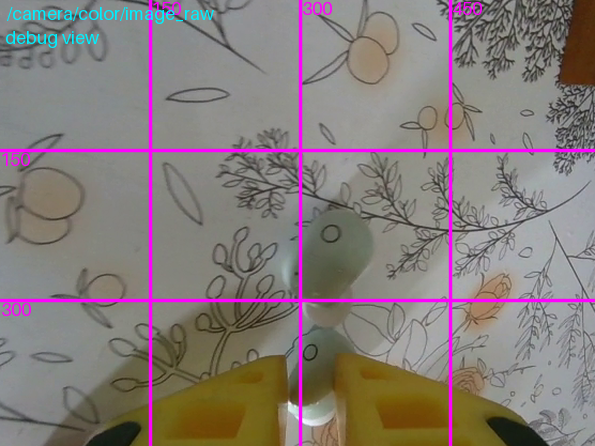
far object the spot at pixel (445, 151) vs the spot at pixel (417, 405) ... The spot at pixel (445, 151).
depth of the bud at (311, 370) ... 102 mm.
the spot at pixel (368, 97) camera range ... 91 mm.
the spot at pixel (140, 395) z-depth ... 90 mm.
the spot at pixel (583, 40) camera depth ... 111 mm.
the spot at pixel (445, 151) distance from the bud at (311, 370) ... 65 mm.
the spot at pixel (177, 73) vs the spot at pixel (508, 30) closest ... The spot at pixel (177, 73).
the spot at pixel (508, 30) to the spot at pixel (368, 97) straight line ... 45 mm.
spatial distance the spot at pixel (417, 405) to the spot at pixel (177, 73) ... 71 mm.
